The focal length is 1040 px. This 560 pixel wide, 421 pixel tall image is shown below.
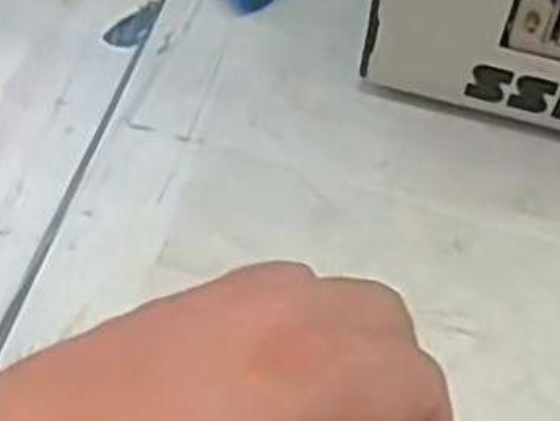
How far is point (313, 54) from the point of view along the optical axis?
426 mm

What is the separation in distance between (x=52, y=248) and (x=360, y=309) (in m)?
0.146

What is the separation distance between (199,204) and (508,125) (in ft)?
0.411

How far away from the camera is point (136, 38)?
1.401 feet

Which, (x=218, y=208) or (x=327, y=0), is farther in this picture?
(x=327, y=0)

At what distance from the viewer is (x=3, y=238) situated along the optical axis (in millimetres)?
374

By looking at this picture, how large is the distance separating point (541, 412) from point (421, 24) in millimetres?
141

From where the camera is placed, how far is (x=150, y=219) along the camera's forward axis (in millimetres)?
380

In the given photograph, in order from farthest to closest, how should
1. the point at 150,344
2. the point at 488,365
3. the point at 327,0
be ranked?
the point at 327,0 → the point at 488,365 → the point at 150,344

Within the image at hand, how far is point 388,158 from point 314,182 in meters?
0.031

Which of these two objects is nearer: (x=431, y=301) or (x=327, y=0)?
(x=431, y=301)

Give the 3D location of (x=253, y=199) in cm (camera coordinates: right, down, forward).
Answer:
(-1.0, -0.4, 38.8)

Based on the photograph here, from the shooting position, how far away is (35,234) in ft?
1.230

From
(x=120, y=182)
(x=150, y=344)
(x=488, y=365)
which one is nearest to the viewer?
(x=150, y=344)

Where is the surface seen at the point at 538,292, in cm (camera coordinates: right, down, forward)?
(9.1, 2.9, 37.1)

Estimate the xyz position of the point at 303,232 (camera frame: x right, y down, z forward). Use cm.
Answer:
(0.9, 0.8, 38.1)

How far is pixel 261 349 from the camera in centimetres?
23.8

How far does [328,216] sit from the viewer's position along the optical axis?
386mm

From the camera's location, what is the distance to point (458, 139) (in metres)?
0.407

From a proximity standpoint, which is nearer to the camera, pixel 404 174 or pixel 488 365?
pixel 488 365

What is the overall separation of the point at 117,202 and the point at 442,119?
131 mm

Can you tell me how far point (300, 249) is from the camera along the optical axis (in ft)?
1.237

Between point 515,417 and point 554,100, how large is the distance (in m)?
0.121
